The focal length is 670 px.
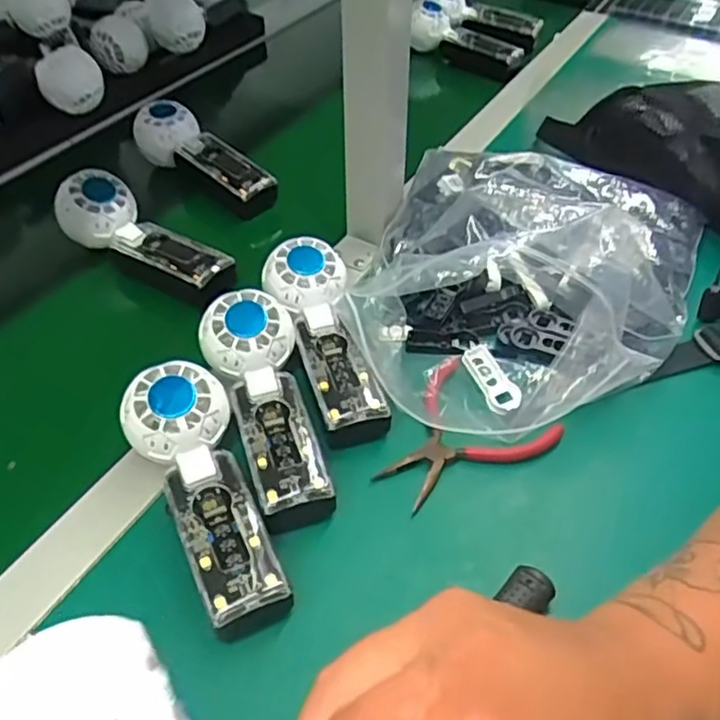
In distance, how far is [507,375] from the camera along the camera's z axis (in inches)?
19.15

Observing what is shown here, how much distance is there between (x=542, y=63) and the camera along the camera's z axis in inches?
36.54

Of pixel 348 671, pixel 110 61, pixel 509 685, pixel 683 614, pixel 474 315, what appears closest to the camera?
pixel 509 685

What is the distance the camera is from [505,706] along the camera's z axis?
20.2 cm

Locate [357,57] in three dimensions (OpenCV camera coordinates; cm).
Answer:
(-0.1, -22.8, 51.7)

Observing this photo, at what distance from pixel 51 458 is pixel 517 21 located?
2.662 feet

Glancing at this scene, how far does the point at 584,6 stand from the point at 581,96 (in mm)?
345

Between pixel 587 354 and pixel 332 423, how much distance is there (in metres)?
0.20

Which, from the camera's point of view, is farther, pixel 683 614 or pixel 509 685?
pixel 683 614

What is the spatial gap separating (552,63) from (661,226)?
1.541 feet

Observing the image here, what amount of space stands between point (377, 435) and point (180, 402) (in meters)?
0.13

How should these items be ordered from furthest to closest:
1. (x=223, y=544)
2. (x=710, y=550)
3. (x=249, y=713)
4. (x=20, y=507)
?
1. (x=20, y=507)
2. (x=223, y=544)
3. (x=249, y=713)
4. (x=710, y=550)

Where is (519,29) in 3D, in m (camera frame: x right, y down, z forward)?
(0.216, -0.448, 0.926)

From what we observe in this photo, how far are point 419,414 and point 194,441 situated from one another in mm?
145

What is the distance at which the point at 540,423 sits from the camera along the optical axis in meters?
0.45

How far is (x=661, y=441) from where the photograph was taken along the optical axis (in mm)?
458

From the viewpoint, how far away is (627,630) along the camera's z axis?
25.9cm

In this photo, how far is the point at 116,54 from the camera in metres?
0.81

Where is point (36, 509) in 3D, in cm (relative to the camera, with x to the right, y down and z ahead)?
(-28.5, 13.2, 59.6)

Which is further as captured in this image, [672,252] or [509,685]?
[672,252]

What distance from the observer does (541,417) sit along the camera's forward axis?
45.0cm

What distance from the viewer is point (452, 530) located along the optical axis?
0.41 m
